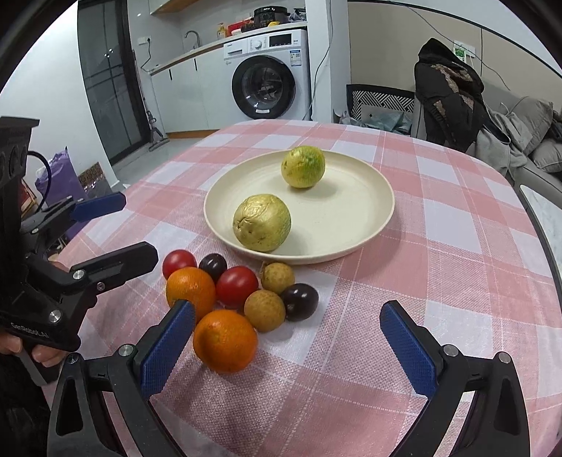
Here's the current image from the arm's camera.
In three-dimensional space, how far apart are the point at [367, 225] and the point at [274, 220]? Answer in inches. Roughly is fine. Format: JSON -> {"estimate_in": 4}
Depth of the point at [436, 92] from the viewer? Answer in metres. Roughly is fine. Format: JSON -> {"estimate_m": 0.64}
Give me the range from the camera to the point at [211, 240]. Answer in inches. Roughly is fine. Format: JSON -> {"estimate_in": 9}
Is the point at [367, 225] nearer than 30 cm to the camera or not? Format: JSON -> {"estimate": true}
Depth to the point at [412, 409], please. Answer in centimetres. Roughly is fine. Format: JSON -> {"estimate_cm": 8}
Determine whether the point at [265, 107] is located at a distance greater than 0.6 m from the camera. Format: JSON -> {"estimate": true}
